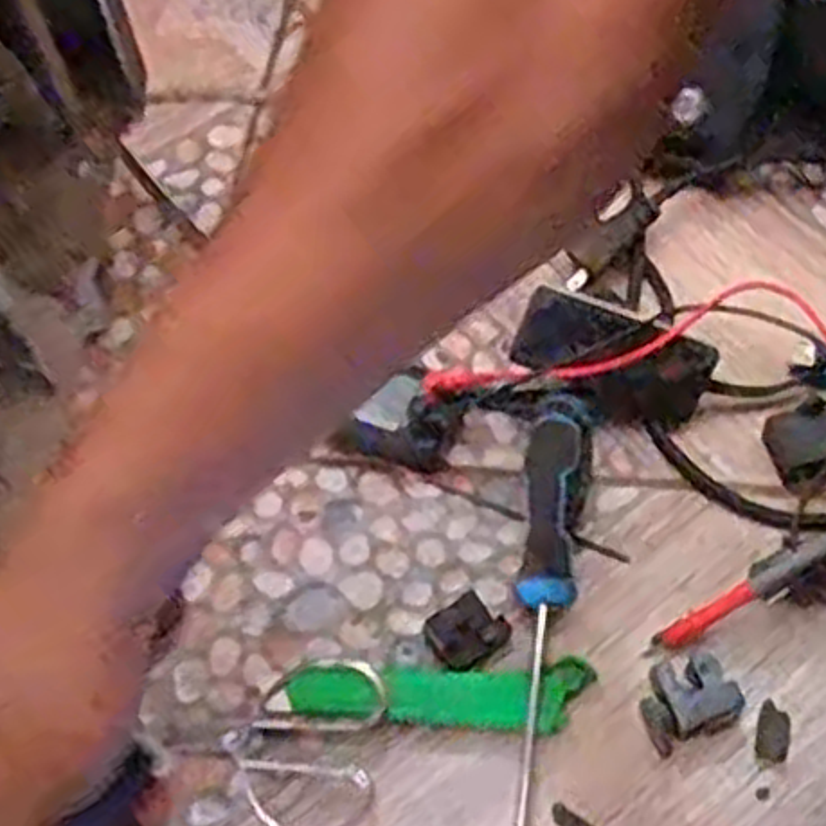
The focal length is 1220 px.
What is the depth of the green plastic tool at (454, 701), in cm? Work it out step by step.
Edge pixels: (275, 705), (582, 695)
Actual span across the line of sight ≈ 14.1 cm
Span in pixels = sqrt((582 - 275)^2 + (705 - 695)^2) = 307 px
Distance from the camera = focal length * actual span / span in pixels = 1220 * 14.1 / 307 = 56.0 cm
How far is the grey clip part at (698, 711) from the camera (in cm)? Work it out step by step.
Edge pixels: (642, 724), (737, 682)
Actual span across the line of sight ≈ 4.7 cm
Span in pixels = sqrt((737 - 642)^2 + (724 - 682)^2) = 104 px
Distance from the camera = focal length * actual span / span in pixels = 1220 * 4.7 / 104 = 55.1 cm
